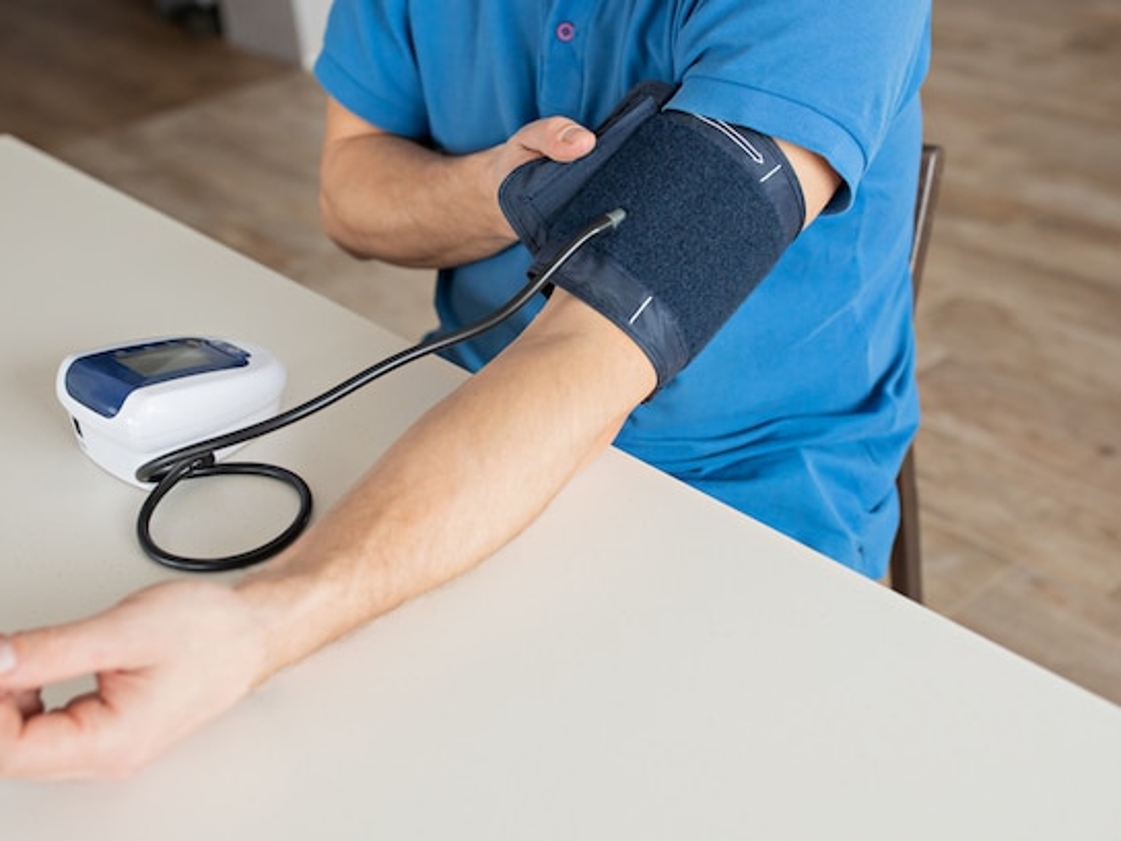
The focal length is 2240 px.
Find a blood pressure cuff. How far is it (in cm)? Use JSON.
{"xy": [666, 223], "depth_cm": 125.1}
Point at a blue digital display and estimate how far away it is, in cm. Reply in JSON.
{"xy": [145, 369], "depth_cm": 128.4}
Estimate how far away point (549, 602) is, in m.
1.172
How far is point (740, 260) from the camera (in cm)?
126.7
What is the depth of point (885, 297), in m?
1.539
